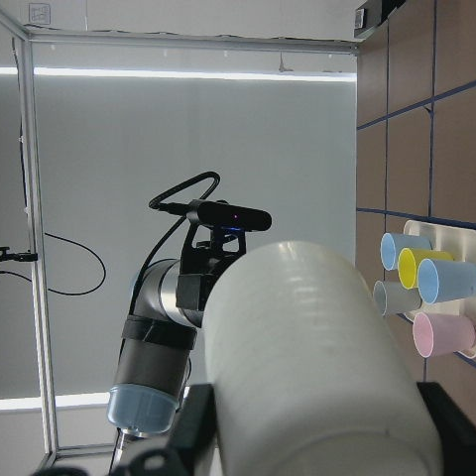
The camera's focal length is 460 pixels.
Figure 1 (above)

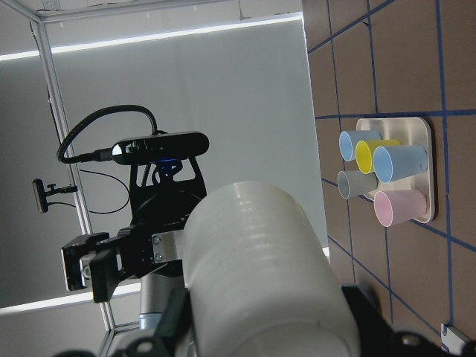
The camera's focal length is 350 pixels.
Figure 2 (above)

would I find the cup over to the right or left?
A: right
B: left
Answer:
A
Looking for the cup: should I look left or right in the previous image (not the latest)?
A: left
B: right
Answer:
B
